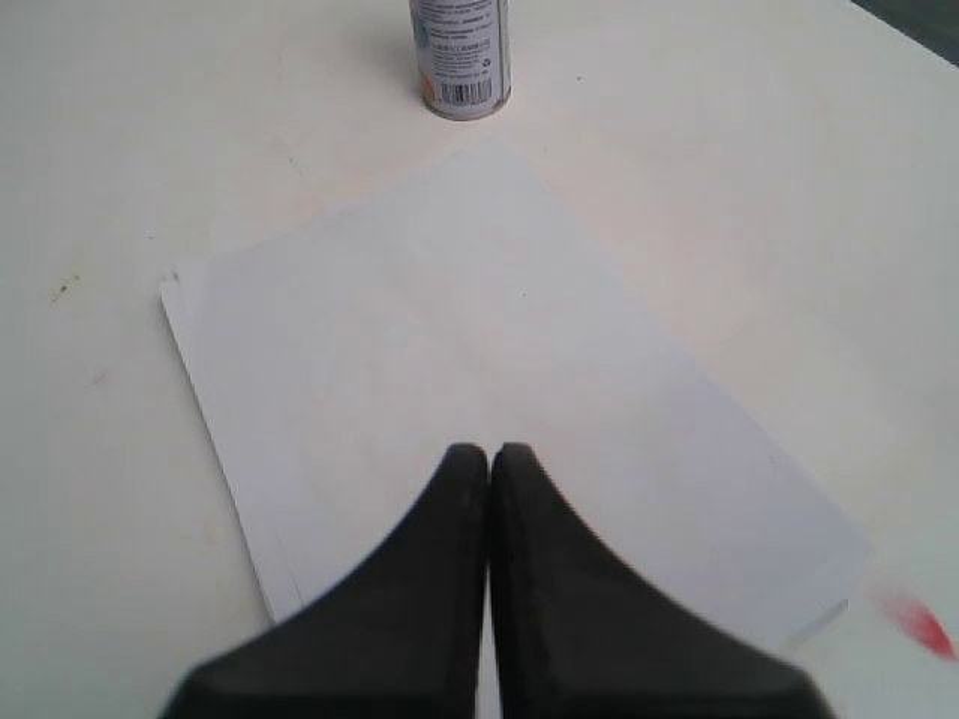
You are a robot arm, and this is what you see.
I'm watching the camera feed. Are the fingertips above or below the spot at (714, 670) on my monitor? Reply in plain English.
In the photo, the fingertips are above the spot at (714, 670).
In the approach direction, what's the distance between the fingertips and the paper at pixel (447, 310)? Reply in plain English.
The approach-axis offset between the TCP and the paper at pixel (447, 310) is 26.6 cm.
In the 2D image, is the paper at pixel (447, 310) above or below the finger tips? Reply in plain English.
The paper at pixel (447, 310) appears above the finger tips in the 2D image.
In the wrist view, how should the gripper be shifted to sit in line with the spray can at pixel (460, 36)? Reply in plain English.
The alignment correction needed for the spray can at pixel (460, 36) in the tool frame is 0.7 cm left and 8.3 cm up.
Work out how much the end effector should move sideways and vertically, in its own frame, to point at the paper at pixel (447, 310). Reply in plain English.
To center the paper at pixel (447, 310) on the tool axis, the gripper moves 1.5 cm left and 5.2 cm down.
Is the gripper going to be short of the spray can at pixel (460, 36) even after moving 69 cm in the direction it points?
No.
